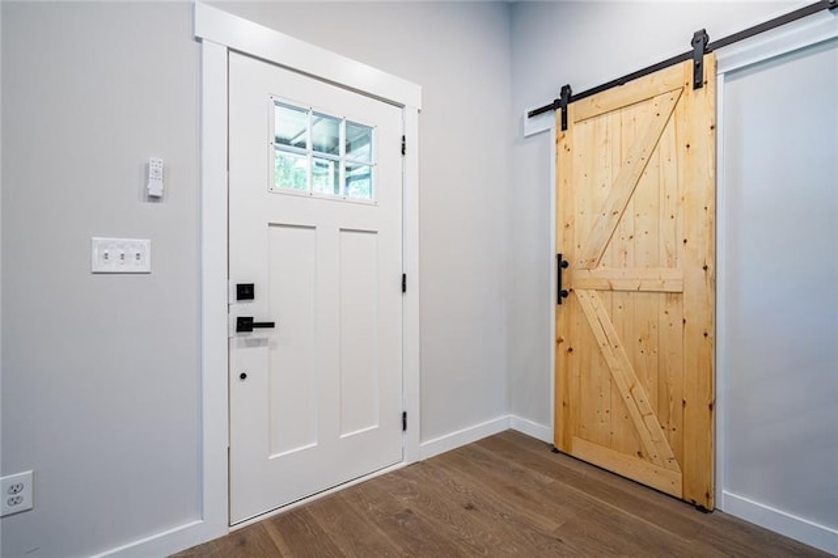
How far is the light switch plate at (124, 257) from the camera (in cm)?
155.1
